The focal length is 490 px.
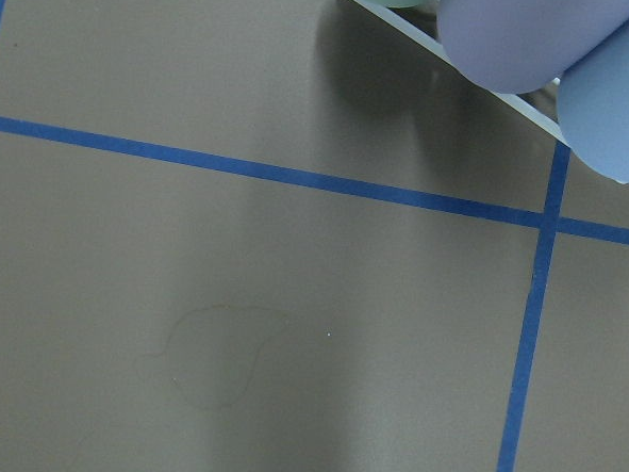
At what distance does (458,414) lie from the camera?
0.311 m

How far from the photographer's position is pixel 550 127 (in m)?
0.307

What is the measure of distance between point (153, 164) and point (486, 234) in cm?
22.5

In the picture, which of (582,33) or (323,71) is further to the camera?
(323,71)

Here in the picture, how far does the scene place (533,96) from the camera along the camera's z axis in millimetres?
306

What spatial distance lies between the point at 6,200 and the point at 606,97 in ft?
1.204

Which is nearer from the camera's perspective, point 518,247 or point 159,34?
point 518,247

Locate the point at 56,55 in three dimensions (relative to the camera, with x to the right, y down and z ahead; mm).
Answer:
(-180, -126, 341)

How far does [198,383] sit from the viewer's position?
32.5cm

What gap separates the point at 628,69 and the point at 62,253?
342mm

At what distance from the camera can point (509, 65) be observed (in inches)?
9.23

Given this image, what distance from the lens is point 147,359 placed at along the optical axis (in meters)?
0.328

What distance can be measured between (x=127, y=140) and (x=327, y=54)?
14.7cm

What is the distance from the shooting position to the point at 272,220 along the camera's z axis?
1.066ft

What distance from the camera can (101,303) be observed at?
0.332 metres

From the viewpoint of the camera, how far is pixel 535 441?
0.307 metres

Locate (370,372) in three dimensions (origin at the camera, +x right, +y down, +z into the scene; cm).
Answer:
(3.6, 8.8, 31.7)

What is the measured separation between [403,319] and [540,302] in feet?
0.282

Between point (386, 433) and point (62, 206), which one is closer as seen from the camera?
point (386, 433)

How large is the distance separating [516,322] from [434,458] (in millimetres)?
101

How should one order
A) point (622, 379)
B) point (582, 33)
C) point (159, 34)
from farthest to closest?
point (159, 34)
point (622, 379)
point (582, 33)

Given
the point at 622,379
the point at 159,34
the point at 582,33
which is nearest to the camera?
the point at 582,33

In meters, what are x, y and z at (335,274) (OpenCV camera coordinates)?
(0.014, 0.025, 0.321)
